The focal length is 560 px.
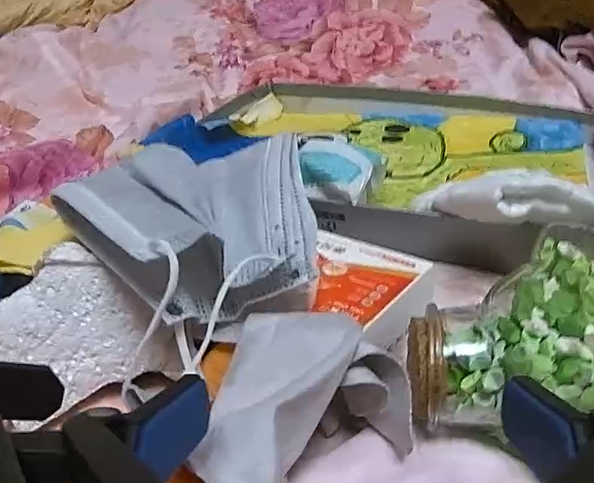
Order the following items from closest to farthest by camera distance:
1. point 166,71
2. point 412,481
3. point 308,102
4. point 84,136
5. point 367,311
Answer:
point 412,481
point 367,311
point 84,136
point 308,102
point 166,71

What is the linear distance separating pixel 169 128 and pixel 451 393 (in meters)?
0.335

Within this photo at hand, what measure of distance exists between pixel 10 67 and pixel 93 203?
42.6 centimetres

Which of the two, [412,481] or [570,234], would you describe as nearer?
[412,481]

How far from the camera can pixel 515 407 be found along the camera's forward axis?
114mm

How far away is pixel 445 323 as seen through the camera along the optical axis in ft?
0.733

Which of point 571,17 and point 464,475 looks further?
point 571,17

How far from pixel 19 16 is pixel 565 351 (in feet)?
2.799

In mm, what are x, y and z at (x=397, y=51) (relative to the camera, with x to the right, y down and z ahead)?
(130, -254, 702)

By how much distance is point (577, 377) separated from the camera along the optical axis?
19.0 cm

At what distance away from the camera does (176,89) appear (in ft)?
1.985

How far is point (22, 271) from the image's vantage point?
0.231 m

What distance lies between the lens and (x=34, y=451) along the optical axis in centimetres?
7.8

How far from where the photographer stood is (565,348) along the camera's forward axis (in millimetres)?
201

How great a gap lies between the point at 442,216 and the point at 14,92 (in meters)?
0.449

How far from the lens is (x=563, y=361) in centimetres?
19.9

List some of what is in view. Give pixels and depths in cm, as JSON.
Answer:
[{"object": "pink floral bedspread", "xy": [320, 30], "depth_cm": 73.1}]

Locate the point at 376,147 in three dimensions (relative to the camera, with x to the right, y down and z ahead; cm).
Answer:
(7.1, -8.5, 49.1)
